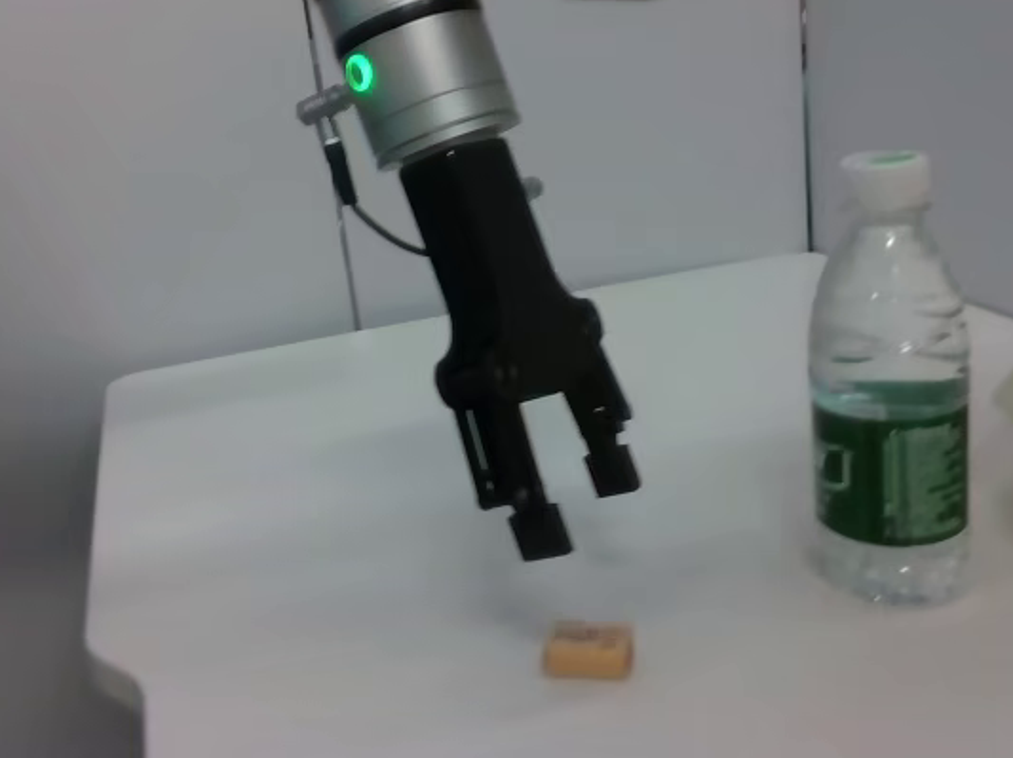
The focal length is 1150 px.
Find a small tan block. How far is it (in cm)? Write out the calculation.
Position in the image: (586, 650)
Opposite edges: (544, 649), (633, 652)
Span in pixels = √((633 - 544)² + (652 - 649)²) = 89 px
Real span ≈ 3.4 cm
Depth = focal length × real span / span in pixels = 1150 × 3.4 / 89 = 43.9 cm
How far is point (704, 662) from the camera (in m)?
0.442
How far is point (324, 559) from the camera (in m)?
0.555
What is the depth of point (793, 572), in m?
0.500
